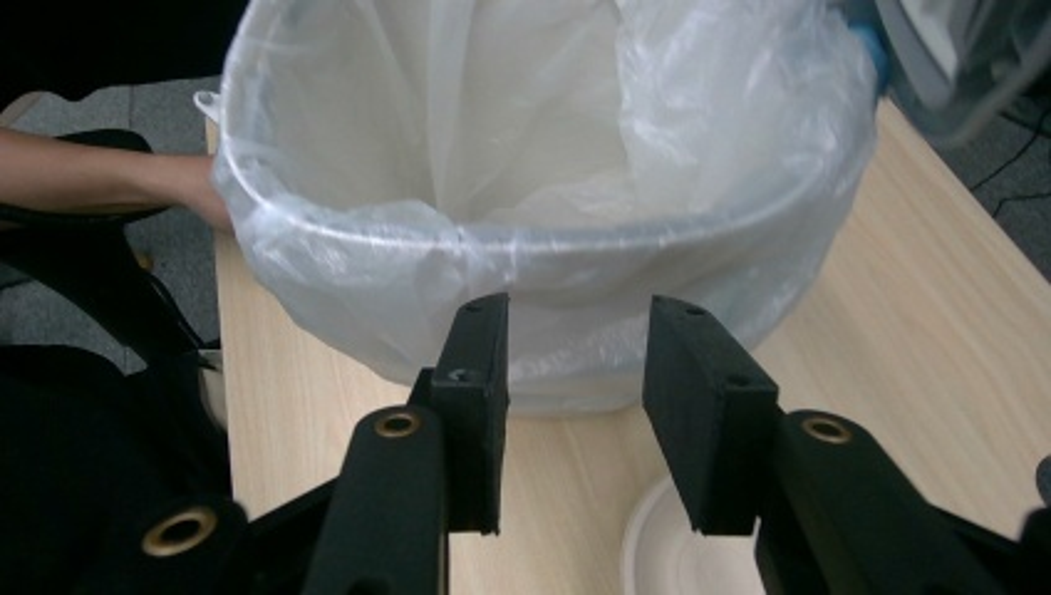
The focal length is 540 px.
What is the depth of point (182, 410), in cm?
45.0
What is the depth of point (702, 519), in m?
0.078
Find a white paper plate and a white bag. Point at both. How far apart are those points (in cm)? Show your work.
White paper plate: at (677, 564), depth: about 32.8 cm
White bag: at (586, 154), depth: about 35.8 cm
Difference in the image plane: about 26.3 cm
Depth difference = 35.8 - 32.8 = 3.0 cm
Distance = sqrt(difference in the image plane^2 + depth difference^2) = sqrt(26.3^2 + 3.0^2) = 26.5 cm
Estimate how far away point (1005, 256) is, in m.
0.412
